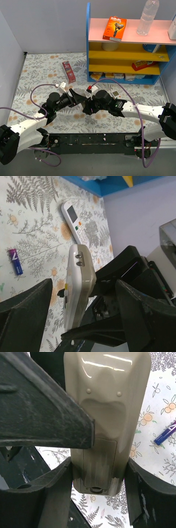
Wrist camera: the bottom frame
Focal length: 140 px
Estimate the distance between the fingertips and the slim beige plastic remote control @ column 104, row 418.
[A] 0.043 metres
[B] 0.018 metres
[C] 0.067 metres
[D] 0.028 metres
C
